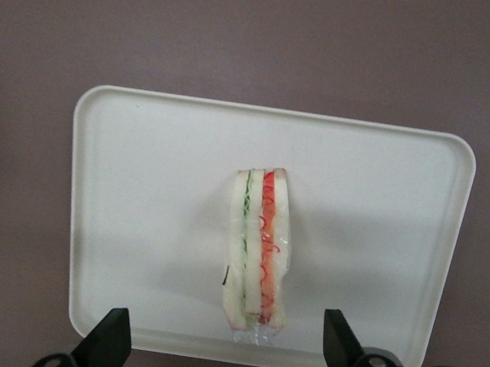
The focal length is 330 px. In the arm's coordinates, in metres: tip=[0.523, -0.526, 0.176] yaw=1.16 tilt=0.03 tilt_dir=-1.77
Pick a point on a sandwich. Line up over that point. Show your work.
Sandwich: at (256, 254)
Spot straight below the gripper: (244, 243)
Gap right in the picture ≈ 0.010 m
Gap up in the picture ≈ -0.009 m
Picture right, in the arm's axes = (cos(yaw), sin(yaw)) = (cos(1.16), sin(1.16)) = (0.399, 0.917)
Picture up, in the arm's axes = (-sin(yaw), cos(yaw)) = (-0.917, 0.399)
Move = gap right × picture right + gap up × picture up = 0.010 × (0.399, 0.917) + (-0.009) × (-0.917, 0.399) = (0.012, 0.006) m
New position = tip + move = (0.523, -0.526) + (0.012, 0.006) = (0.535, -0.520) m
Length of the move = √(0.012² + 0.006²) = 0.013 m
Lined up before the move (within 0.02 m)? 0.013 < 0.02, so yes
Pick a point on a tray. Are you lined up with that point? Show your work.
Tray: at (149, 212)
Spot straight below the gripper: (244, 243)
Gap right in the picture ≈ -0.098 m
Gap up in the picture ≈ 0.020 m
Picture right, in the arm's axes = (cos(yaw), sin(yaw)) = (cos(1.16), sin(1.16)) = (0.399, 0.917)
Picture up, in the arm's axes = (-sin(yaw), cos(yaw)) = (-0.917, 0.399)
Move = gap right × picture right + gap up × picture up = -0.098 × (0.399, 0.917) + 0.020 × (-0.917, 0.399) = (-0.057, -0.082) m
New position = tip + move = (0.523, -0.526) + (-0.057, -0.082) = (0.466, -0.608) m
Length of the move = √((-0.057)² + (-0.082)²) = 0.100 m
Lined up (within 0.02 m)? 0.100 ≥ 0.02, so no
